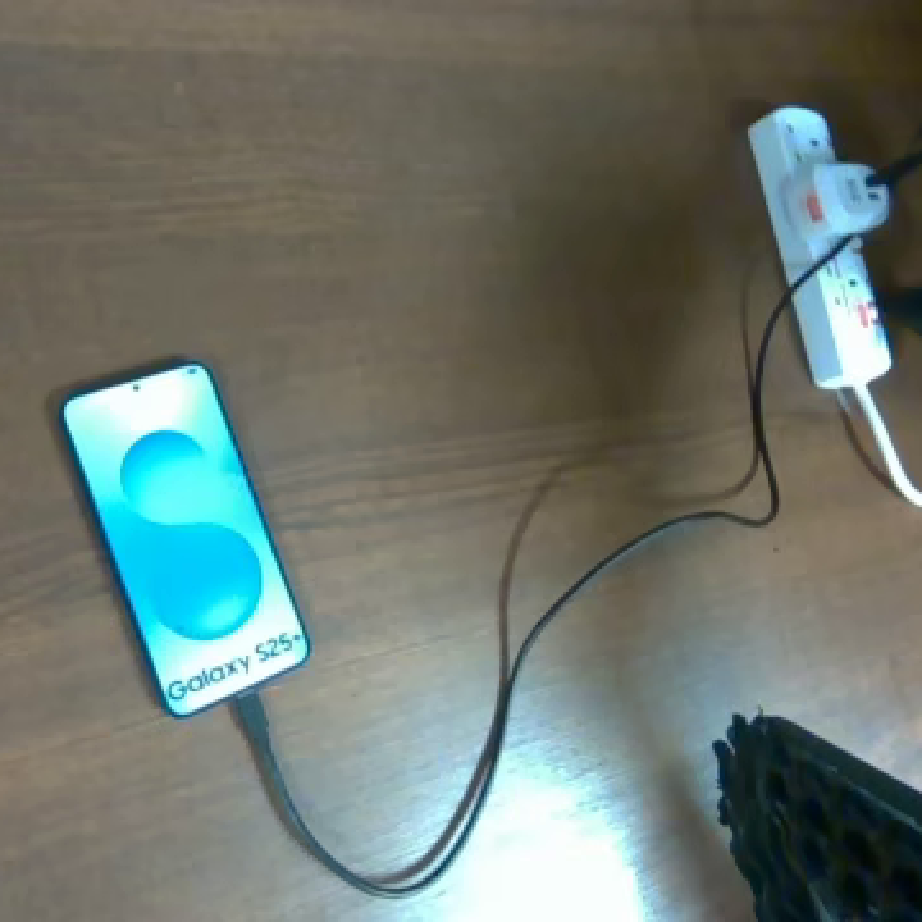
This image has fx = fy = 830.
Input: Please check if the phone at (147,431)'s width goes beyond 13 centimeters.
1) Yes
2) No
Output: 2
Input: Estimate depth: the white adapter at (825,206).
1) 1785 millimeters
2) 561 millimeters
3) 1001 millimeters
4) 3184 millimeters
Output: 2
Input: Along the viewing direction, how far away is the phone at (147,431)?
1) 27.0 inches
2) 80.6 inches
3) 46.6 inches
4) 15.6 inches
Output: 4
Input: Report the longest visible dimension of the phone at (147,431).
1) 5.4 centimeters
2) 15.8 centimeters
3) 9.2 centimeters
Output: 2
